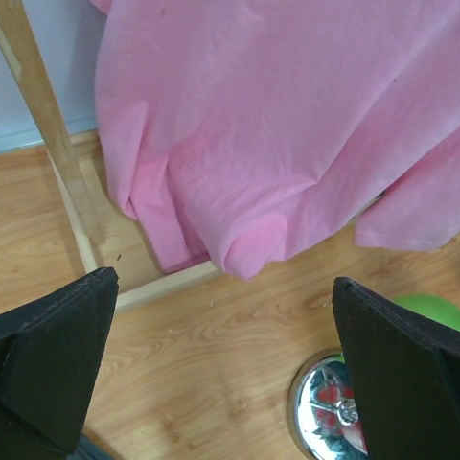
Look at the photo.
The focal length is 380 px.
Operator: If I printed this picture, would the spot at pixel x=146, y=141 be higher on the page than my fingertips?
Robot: yes
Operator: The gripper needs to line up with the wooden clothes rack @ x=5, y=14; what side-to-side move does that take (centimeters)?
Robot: 9.7 centimeters to the left
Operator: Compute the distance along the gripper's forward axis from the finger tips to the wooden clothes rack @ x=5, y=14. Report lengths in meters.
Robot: 0.093 meters
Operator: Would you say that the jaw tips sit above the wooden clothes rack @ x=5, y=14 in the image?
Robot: no
